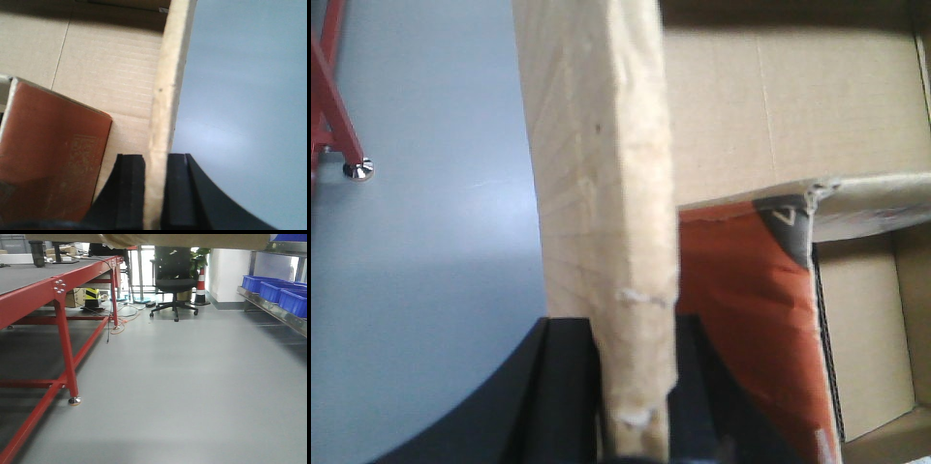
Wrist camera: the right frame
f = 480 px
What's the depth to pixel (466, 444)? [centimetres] 6.9 centimetres
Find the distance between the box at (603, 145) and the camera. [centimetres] 9.6 centimetres
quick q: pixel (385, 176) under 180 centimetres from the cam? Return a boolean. true
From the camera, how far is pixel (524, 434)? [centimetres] 7.7 centimetres
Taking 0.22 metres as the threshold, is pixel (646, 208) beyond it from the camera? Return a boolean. false
